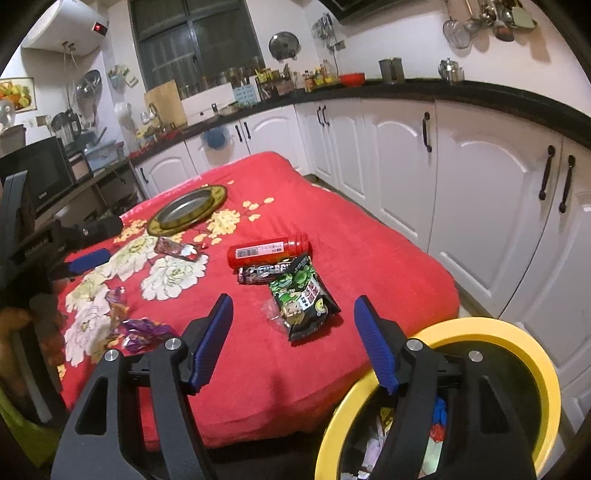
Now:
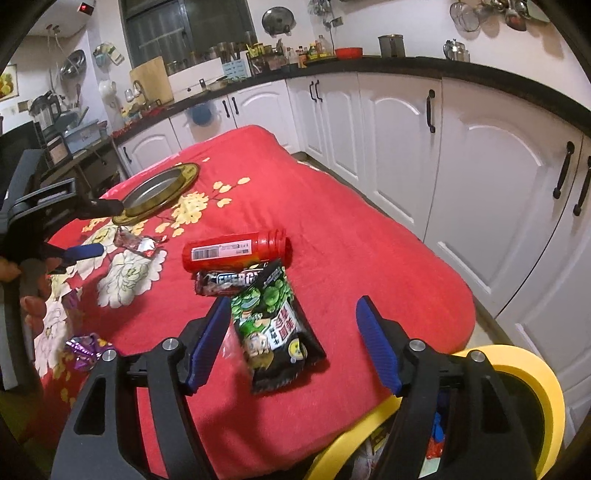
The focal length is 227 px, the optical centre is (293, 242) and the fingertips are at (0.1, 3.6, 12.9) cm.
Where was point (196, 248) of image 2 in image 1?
[239, 249]
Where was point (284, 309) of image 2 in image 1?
[311, 282]
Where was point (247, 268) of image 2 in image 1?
[280, 262]
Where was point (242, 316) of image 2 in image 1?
[280, 291]
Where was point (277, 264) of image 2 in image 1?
[304, 255]
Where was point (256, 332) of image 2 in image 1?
[291, 300]
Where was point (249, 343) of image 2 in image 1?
[286, 308]
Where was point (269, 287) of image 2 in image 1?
[299, 271]
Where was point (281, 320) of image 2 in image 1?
[309, 290]
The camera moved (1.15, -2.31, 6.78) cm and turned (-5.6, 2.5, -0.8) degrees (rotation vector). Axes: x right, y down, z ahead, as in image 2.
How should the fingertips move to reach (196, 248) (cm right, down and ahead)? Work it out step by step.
In image 1: (239, 249)
Lens distortion: too large to triangulate
Depth by eye ≈ 18.6 cm
Right of the camera ≈ -8.5 cm
Down from the camera ≈ 0.6 cm
Offset = (right, down, depth) - fingertips = (-8.5, 0.6, 18.6) - (0.1, 3.6, 12.9) = (-8.6, -3.0, 5.7) cm
Between the fingers? no
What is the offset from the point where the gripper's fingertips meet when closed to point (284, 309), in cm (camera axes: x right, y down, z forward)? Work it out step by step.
In image 1: (311, 282)
Lens distortion: small
Without the rotation = (311, 282) rotated by (5.6, -2.5, 0.8) degrees = (300, 260)
Shift in y = 260 - 309 = -49 px
Pixels from centre = 260 - 242 = 18 px
Depth = (focal length · move down - pixels from centre · move ahead) / shift = (227 · (-2.31) - 18 · 6.78) / (-49) = (-524.37 - 122.04) / (-49) = -646.41 / (-49) = 13.2 cm
Right of the camera = (x - centre x) · depth / focal length = (284 - 293) · 13.2 / 227 = -0.5 cm
Down from the camera = (y - centre y) · depth / focal length = (309 - 242) · 13.2 / 227 = 3.9 cm
Offset = (right, down, depth) - fingertips = (-0.5, 3.9, 13.2) - (0.1, 3.6, 12.9) = (-0.6, 0.3, 0.3) cm
Between the fingers? yes
